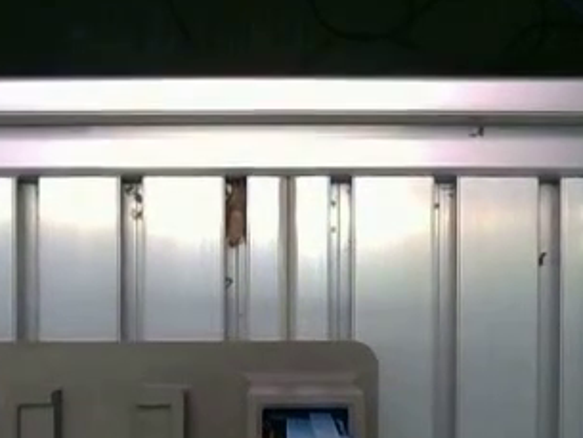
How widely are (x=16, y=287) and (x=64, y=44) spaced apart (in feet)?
3.07

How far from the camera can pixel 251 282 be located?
290 mm

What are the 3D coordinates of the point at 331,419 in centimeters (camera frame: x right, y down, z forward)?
(1.3, 6.5, 24.1)

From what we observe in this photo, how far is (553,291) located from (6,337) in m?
0.21

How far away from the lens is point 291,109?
295mm

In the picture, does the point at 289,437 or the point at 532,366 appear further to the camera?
the point at 532,366

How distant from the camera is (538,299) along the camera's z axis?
293 mm

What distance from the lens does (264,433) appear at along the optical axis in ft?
0.81

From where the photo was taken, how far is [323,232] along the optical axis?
29.3 cm

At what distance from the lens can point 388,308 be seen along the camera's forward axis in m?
0.29

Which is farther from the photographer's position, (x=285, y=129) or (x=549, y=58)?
(x=549, y=58)

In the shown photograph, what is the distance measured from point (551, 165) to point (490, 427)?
4.07 inches

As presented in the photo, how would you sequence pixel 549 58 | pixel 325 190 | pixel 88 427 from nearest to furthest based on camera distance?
pixel 88 427, pixel 325 190, pixel 549 58

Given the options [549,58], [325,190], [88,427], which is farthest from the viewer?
[549,58]

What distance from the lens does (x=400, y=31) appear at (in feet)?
3.81

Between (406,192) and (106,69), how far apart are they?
3.071 ft

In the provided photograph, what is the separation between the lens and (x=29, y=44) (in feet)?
3.77

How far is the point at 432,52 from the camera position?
1.16 metres

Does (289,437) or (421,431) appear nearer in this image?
(289,437)

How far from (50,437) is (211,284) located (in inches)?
3.21

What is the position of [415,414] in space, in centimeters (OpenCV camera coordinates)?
(4.8, 7.5, 28.6)

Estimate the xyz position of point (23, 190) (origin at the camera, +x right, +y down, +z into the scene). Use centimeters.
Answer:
(-10.4, -1.1, 29.6)

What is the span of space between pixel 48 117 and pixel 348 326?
0.459ft
